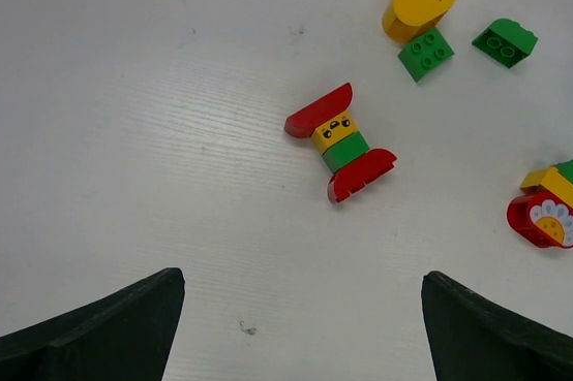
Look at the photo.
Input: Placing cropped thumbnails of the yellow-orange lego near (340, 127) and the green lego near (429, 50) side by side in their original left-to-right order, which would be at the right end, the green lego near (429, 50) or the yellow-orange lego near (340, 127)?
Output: the green lego
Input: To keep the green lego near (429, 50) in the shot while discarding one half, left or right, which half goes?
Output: left
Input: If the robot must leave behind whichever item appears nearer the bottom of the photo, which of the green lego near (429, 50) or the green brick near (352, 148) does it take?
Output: the green lego
